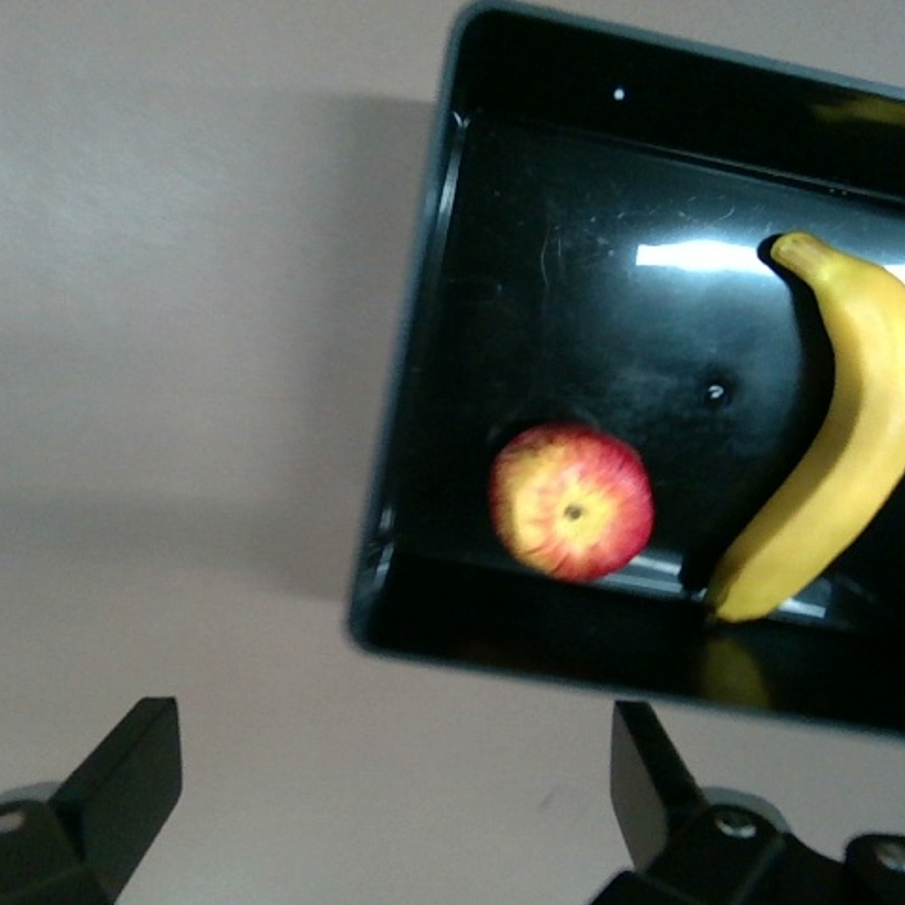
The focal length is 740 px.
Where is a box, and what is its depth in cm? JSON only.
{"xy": [419, 379], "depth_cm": 36.9}
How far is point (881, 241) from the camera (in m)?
0.358
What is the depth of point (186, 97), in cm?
34.0
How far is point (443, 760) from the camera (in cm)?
41.8
